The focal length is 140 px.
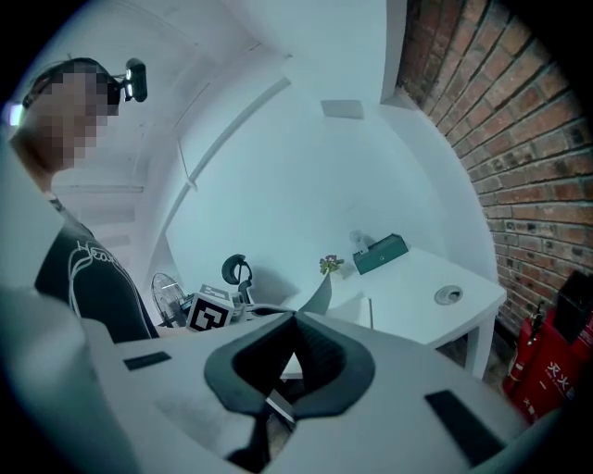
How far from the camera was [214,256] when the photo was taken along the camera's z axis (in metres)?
1.13

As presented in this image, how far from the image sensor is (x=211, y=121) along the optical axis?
36.61 inches

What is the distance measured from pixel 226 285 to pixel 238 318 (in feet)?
3.59

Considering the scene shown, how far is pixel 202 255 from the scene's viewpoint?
3.931 feet

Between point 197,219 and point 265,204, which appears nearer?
point 265,204

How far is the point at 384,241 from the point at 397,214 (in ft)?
0.53

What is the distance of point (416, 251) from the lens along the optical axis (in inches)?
18.58

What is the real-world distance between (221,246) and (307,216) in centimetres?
75.8

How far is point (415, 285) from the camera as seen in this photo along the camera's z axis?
31.0cm

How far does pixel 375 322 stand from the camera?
284 millimetres

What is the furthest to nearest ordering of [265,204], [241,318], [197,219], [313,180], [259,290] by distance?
1. [197,219]
2. [259,290]
3. [265,204]
4. [313,180]
5. [241,318]

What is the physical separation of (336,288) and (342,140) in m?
0.79

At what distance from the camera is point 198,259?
1.23m

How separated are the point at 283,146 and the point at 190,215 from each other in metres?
1.12

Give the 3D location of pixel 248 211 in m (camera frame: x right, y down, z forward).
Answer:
(-0.336, -0.196, 0.936)

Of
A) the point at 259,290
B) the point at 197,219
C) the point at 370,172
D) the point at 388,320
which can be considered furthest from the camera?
the point at 197,219

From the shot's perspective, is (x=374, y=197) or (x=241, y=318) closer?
(x=241, y=318)

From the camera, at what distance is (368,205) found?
2.219ft

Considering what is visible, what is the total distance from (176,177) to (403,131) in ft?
6.44

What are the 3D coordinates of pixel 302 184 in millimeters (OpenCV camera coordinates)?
(31, -321, 783)

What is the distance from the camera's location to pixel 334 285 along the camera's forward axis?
2.175ft

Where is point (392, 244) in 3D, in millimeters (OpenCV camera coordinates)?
(411, 23, 537)

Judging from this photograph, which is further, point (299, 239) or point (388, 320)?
point (299, 239)
